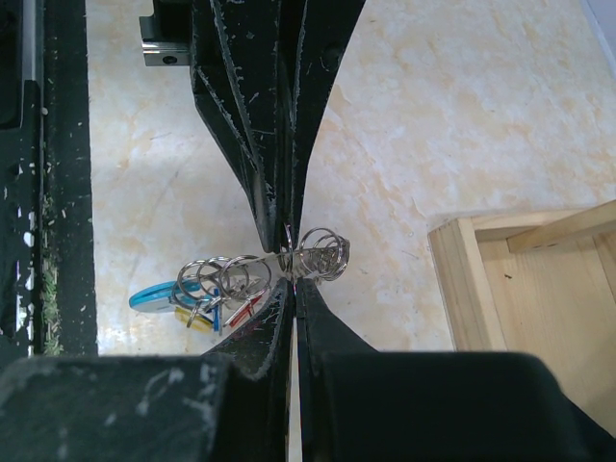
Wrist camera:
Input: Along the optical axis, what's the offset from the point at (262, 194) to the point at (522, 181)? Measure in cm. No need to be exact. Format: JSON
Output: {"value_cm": 31}
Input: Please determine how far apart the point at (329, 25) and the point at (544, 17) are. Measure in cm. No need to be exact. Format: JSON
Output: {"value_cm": 62}
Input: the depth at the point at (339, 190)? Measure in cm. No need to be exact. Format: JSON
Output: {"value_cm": 38}
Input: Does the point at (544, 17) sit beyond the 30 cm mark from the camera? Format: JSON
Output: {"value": true}
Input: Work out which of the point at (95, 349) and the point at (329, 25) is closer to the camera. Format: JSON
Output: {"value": "point at (329, 25)"}
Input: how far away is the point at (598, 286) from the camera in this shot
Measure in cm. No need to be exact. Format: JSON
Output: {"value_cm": 42}
